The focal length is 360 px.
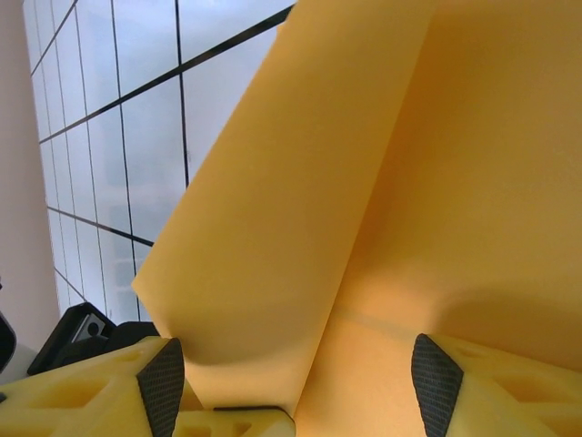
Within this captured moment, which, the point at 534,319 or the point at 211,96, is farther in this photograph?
the point at 211,96

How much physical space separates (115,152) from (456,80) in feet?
0.869

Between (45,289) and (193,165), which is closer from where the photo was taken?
(193,165)

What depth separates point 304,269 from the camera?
0.322 feet

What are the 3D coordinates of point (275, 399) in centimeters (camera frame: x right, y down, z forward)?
(-0.5, 5.8, 11.6)

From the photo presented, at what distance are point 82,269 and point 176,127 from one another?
1.035 ft

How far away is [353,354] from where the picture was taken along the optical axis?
0.386ft

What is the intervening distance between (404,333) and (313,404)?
56mm

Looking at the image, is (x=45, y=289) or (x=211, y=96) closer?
(x=211, y=96)

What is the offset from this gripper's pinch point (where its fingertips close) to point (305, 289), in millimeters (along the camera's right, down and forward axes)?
(2, -16, 8)

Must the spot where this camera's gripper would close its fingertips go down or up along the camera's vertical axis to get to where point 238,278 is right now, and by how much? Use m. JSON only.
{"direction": "up", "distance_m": 0.020}

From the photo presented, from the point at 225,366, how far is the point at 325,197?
0.195 feet

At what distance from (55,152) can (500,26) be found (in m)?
0.526

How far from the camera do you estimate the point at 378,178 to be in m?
0.103

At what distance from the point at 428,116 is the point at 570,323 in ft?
0.180

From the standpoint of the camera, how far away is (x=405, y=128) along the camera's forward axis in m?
0.095

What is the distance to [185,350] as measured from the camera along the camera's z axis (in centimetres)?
10.4

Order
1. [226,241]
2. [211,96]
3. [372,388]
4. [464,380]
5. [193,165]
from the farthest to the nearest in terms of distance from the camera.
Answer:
[193,165] → [211,96] → [372,388] → [226,241] → [464,380]

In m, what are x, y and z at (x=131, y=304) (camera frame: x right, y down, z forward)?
(-0.131, 0.067, 0.293)

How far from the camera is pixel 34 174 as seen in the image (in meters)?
0.582

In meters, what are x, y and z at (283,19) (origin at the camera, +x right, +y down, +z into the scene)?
(-0.003, -0.070, 0.124)

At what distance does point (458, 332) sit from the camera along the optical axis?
0.090 metres

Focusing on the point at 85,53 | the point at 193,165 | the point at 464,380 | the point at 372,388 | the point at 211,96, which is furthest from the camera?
the point at 85,53

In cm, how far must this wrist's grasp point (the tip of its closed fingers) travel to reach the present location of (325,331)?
3.5

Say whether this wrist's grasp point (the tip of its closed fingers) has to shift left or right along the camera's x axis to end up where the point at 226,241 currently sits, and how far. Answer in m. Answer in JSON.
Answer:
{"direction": "left", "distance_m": 0.018}

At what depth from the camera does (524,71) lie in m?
0.073

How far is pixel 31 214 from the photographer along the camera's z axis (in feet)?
1.918
